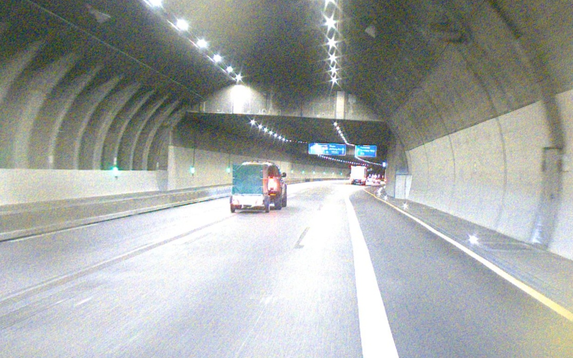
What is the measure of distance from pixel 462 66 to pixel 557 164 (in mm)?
6721

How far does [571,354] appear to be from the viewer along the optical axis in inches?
280

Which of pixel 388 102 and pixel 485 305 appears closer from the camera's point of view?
pixel 485 305

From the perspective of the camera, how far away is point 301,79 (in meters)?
56.0

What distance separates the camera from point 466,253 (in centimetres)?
1680

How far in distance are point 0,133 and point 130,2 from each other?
23.4 feet

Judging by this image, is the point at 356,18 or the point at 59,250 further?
the point at 356,18

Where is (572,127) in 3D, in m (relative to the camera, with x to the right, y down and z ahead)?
(5.40, -0.93, 14.98)

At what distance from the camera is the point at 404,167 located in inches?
2151

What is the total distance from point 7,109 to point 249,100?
25.4 metres

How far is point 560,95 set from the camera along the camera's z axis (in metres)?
15.3

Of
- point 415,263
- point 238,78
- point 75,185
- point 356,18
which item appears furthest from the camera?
point 238,78

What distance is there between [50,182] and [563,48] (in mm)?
26513

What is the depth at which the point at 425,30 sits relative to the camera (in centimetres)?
2345

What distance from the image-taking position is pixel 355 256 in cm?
1587

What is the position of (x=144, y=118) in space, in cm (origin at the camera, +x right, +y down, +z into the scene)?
(-832, -341, 4920)

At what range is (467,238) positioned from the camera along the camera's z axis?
65.4 feet

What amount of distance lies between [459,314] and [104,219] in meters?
17.0

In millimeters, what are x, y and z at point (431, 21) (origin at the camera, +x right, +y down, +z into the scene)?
(3936, -4098, 21924)

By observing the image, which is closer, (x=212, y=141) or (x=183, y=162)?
(x=183, y=162)

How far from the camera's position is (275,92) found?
184 feet

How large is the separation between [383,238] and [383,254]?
411 centimetres

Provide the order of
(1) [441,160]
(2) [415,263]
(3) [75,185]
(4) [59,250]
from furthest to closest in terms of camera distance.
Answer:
(3) [75,185] → (1) [441,160] → (4) [59,250] → (2) [415,263]
